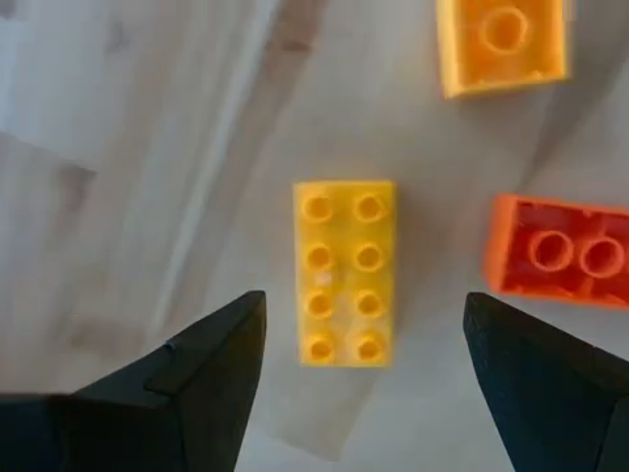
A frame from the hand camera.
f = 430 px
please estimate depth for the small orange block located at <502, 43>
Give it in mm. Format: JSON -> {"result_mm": 124}
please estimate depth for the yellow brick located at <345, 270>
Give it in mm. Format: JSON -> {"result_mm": 140}
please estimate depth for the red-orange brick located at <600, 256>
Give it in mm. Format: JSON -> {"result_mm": 131}
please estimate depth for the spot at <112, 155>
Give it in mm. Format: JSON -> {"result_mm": 165}
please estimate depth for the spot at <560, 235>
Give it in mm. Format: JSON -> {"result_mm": 130}
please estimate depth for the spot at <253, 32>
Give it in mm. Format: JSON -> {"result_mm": 151}
